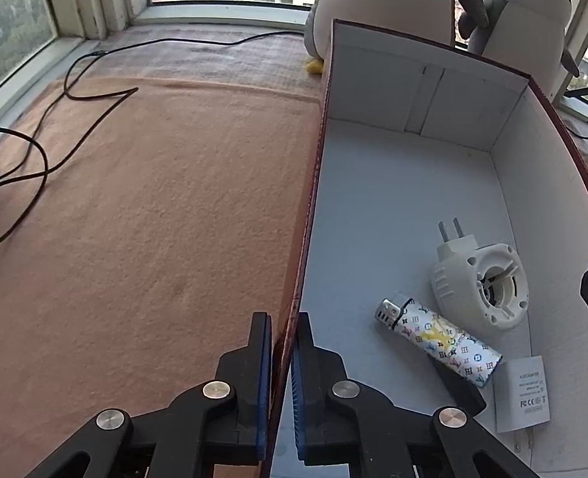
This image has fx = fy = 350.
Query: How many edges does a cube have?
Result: Twelve edges
Query: How much farther than the patterned lighter at (436, 342) is the spot at (38, 251) from the camera? Tell me briefly.
Result: Close to 1.6 inches.
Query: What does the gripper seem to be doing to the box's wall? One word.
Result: Grasping
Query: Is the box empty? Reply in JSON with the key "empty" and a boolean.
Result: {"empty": false}
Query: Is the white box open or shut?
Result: Open at the top
Query: The spot at (462, 390) is how far from the camera? Tell me briefly.
Result: It's about 7.0 inches away.
